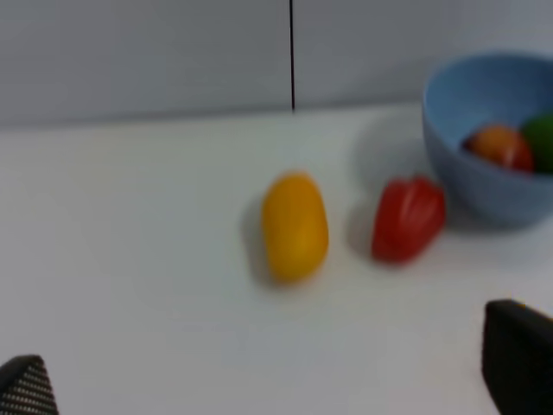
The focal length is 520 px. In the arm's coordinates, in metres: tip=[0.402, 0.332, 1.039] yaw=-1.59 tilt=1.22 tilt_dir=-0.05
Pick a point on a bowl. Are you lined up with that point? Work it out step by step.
Bowl: pixel (484, 186)
Spot straight below the gripper: below the image
Offset right in the image: about 0.171 m
Offset up in the image: about 0.248 m
Image right, in the arm's axes = (cos(yaw), sin(yaw)) = (cos(-1.59), sin(-1.59)) = (-0.019, -1.000)
Image up, in the arm's axes = (-sin(yaw), cos(yaw)) = (1.000, -0.019)
Move = offset right * image right + offset up * image up = 0.171 * (-0.019, -1.000) + 0.248 * (1.000, -0.019) = (0.245, -0.176) m
Goal = tip + move = (0.402, 0.332) + (0.245, -0.176) = (0.647, 0.156) m
Length of the move = sqrt(0.245^2 + (-0.176)^2) = 0.302 m
Lined up (within 0.02 m)? 0.302 >= 0.02, so no
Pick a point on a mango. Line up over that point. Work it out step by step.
Mango: pixel (295, 226)
Spot straight below the gripper: below the image
Offset right in the image: about 0.023 m
Offset up in the image: about 0.230 m
Image right, in the arm's axes = (cos(yaw), sin(yaw)) = (cos(-1.59), sin(-1.59)) = (-0.019, -1.000)
Image up, in the arm's axes = (-sin(yaw), cos(yaw)) = (1.000, -0.019)
Move = offset right * image right + offset up * image up = 0.023 * (-0.019, -1.000) + 0.230 * (1.000, -0.019) = (0.230, -0.027) m
Goal = tip + move = (0.402, 0.332) + (0.230, -0.027) = (0.632, 0.305) m
Length of the move = sqrt(0.230^2 + (-0.027)^2) = 0.232 m
Lined up before the move (within 0.02 m)? 0.232 >= 0.02, so no
